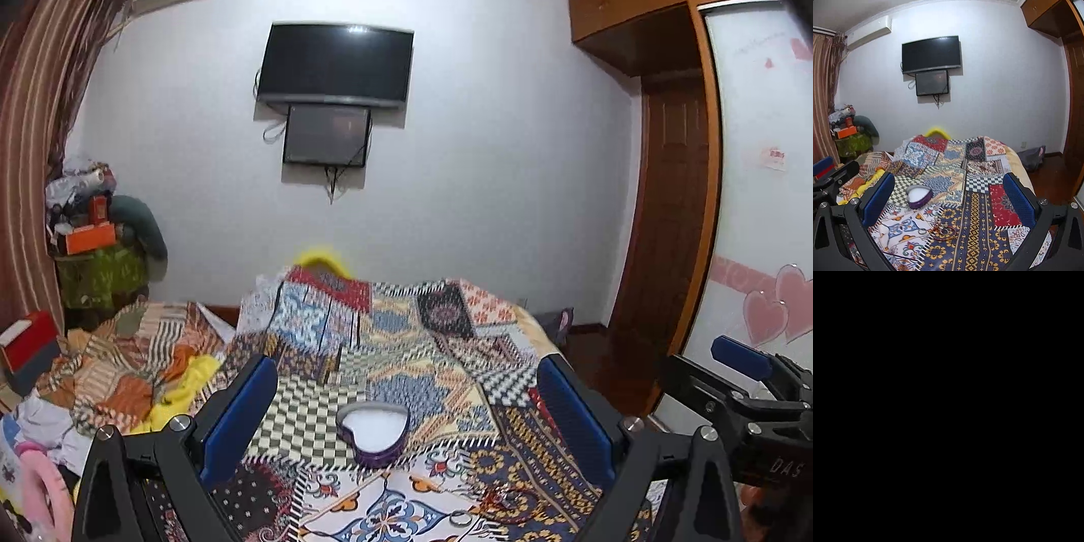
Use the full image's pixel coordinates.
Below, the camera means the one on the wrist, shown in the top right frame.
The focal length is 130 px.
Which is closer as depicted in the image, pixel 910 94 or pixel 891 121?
pixel 910 94

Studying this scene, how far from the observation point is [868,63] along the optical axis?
4.665 ft

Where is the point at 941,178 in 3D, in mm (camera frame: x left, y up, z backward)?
(28, -181, -524)

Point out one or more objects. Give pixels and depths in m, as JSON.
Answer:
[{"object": "purple heart-shaped box", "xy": [919, 196], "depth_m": 0.406}]

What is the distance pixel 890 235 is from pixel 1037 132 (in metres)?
1.957

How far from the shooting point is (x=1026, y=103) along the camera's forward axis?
56.49 inches

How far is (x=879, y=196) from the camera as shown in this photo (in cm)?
8.1

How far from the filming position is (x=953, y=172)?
0.550 metres

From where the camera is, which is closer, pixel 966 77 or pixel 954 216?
pixel 954 216

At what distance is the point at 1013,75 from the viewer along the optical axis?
1.352 m

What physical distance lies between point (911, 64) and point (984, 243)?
167.9 centimetres

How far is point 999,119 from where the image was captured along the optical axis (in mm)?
1537

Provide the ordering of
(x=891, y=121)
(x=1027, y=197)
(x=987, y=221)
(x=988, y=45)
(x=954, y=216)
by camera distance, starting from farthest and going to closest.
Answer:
(x=891, y=121), (x=988, y=45), (x=954, y=216), (x=987, y=221), (x=1027, y=197)

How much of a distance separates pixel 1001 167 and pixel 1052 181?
1.156 meters

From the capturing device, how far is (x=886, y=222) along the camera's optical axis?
0.296 metres

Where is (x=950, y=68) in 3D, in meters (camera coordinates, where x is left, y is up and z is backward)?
(-0.022, 0.785, -1.356)

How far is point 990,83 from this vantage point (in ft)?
4.648

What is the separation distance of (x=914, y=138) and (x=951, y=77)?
3.054 ft
